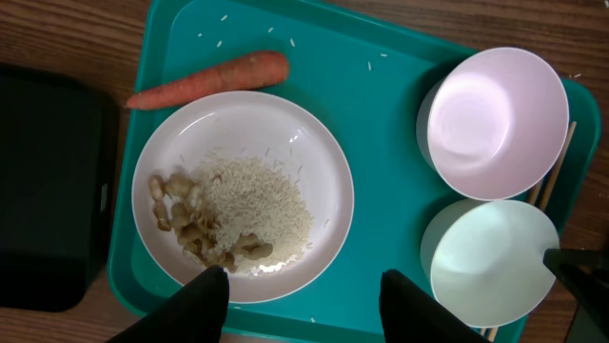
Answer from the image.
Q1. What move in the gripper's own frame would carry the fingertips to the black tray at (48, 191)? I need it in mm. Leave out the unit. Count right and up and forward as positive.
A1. (-220, -57, 157)

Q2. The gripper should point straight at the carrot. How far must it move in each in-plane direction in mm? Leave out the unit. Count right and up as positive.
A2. (-71, 33)

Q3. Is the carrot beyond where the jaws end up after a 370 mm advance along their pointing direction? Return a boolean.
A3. False

